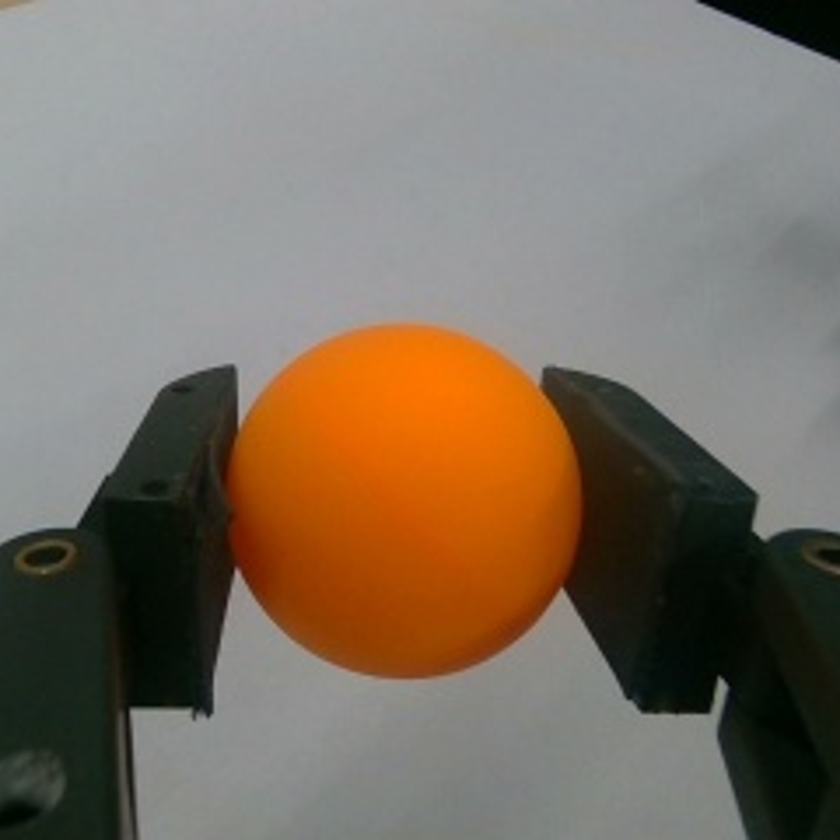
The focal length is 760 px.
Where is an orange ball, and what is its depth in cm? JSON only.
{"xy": [400, 463], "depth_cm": 8.3}
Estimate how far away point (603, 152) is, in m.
0.350
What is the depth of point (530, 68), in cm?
39.2
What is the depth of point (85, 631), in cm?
6.3
